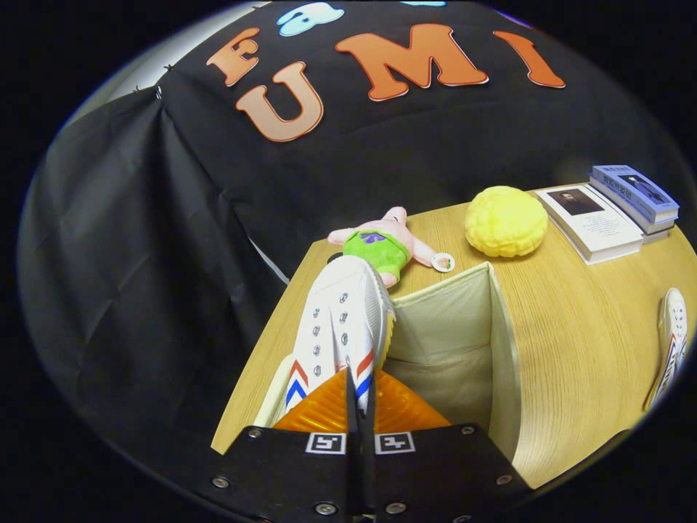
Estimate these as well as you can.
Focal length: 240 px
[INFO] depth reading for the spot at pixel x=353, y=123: 582 mm.
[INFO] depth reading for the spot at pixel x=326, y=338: 154 mm.
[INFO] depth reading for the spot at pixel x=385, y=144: 610 mm.
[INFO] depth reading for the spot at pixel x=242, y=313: 917 mm.
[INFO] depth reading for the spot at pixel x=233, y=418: 339 mm.
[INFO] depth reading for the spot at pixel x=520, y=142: 465 mm.
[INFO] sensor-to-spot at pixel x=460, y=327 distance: 225 mm.
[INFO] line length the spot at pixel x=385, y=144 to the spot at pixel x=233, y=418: 867 mm.
